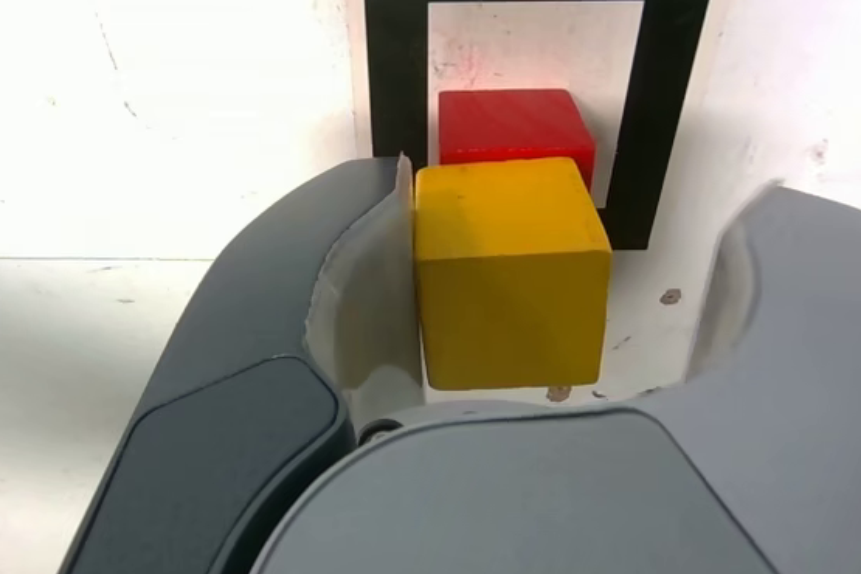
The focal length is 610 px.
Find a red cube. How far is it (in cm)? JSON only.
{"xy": [515, 131], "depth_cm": 16.3}
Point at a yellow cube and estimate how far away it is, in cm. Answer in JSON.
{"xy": [509, 269], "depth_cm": 12.3}
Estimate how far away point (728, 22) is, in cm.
17.2
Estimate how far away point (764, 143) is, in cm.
19.3
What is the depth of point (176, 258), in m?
0.23
